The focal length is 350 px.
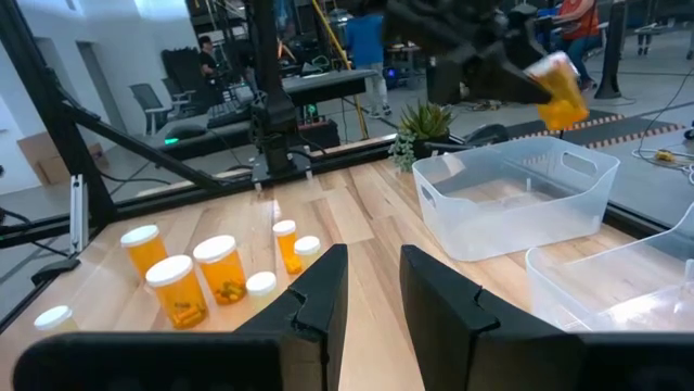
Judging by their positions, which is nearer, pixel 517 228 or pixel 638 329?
pixel 638 329

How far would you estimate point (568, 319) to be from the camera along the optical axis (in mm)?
224

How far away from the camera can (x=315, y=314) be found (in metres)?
0.063

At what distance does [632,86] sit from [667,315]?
17.142 ft

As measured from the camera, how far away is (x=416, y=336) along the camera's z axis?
8.9cm

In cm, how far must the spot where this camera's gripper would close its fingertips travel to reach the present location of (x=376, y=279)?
28.1

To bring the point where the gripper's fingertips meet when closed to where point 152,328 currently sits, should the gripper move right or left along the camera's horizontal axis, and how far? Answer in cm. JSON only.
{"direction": "left", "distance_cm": 21.8}

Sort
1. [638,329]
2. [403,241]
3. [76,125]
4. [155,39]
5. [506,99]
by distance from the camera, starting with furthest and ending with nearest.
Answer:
[155,39] → [76,125] → [403,241] → [506,99] → [638,329]

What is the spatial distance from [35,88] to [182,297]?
1.652ft

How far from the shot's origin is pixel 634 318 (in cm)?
26.9

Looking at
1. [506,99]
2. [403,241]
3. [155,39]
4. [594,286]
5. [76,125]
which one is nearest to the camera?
[594,286]

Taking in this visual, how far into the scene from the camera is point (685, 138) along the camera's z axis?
8.804ft

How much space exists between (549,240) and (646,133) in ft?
11.445

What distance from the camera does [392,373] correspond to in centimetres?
27.0

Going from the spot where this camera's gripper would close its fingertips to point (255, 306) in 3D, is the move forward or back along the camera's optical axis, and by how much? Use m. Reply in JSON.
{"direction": "forward", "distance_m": 0.204}

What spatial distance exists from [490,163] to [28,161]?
4751mm

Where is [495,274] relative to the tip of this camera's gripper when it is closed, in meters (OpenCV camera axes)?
(0.140, 0.060, 0.240)

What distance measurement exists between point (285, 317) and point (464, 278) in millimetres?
43

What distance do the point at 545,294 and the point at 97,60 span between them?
5.584 meters

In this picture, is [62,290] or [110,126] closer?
[62,290]

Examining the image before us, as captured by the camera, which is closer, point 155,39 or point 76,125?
point 76,125

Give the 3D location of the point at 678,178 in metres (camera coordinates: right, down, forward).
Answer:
(2.072, -0.108, 2.151)

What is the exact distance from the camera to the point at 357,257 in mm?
427

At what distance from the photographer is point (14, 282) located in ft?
1.680

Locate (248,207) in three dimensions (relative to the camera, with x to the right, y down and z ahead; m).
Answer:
(-0.176, 0.022, 0.638)

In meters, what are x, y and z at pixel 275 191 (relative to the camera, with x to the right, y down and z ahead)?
(-0.137, -0.009, 0.688)

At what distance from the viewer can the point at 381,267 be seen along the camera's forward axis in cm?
40.0
